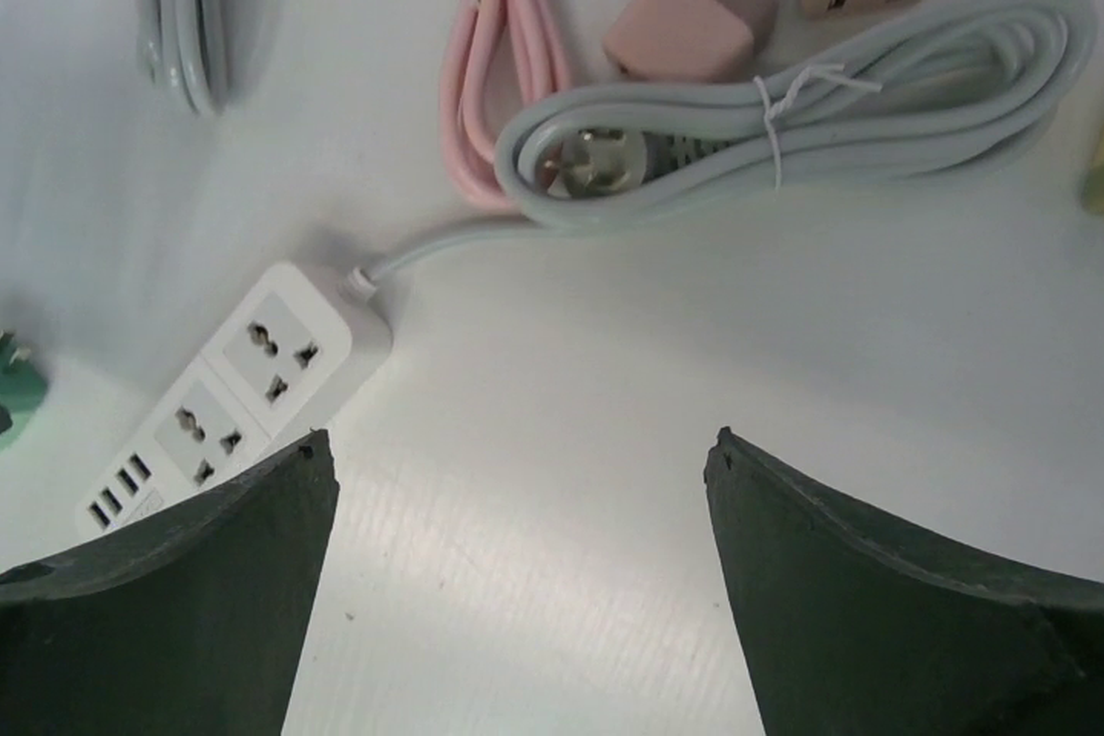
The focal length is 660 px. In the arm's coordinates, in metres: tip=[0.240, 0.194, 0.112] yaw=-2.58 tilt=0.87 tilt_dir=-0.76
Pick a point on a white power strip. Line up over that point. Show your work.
White power strip: pixel (299, 345)
Spot straight below the gripper: (600, 396)
Error right in the picture ≈ -0.111 m
Error up in the picture ≈ 0.019 m
Picture right, in the arm's axes = (cos(yaw), sin(yaw)) = (cos(-2.58), sin(-2.58)) = (-0.846, -0.533)
Picture up, in the arm's axes = (-sin(yaw), cos(yaw)) = (0.533, -0.846)
Move = error right × picture right + error up × picture up = -0.111 × (-0.846, -0.533) + 0.019 × (0.533, -0.846) = (0.104, 0.043) m
Goal = tip + move = (0.240, 0.194) + (0.104, 0.043) = (0.344, 0.237) m
Distance to move = √(0.104² + 0.043²) = 0.113 m
Lined up before moving (within 0.02 m)? 0.113 ≥ 0.02, so no
